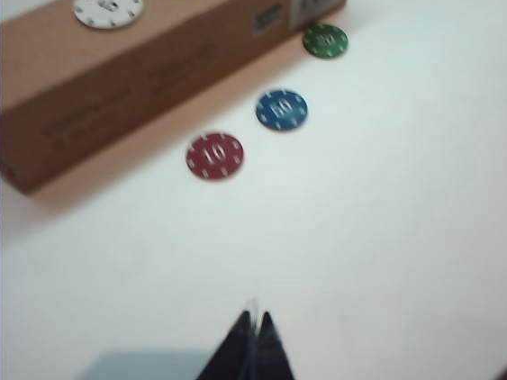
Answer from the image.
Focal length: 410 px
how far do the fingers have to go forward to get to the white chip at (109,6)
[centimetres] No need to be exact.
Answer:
Approximately 19 centimetres
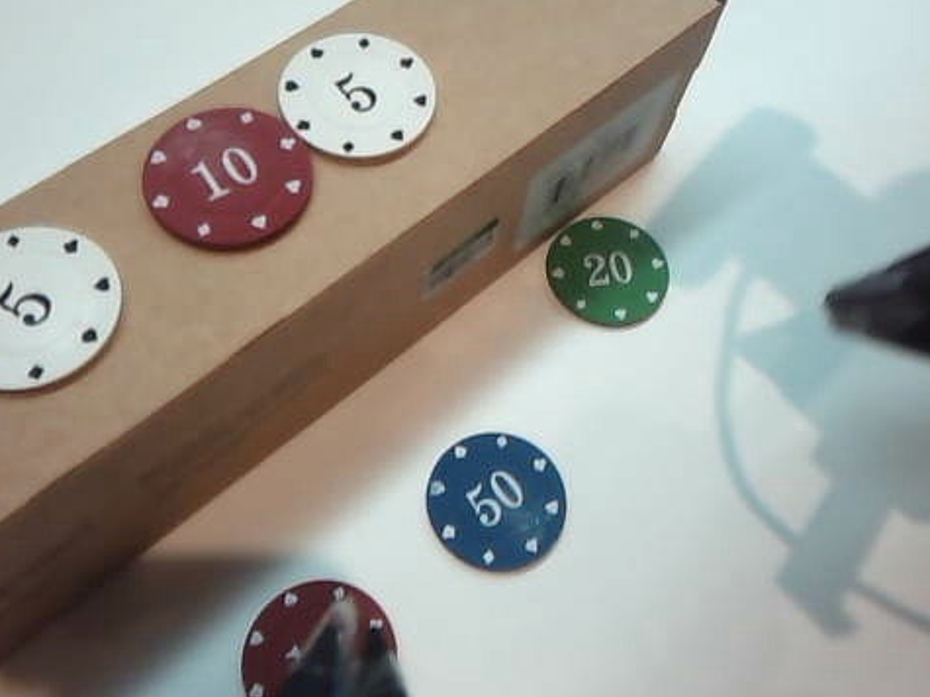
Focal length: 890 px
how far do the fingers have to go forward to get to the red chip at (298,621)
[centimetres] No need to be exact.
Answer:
Approximately 9 centimetres
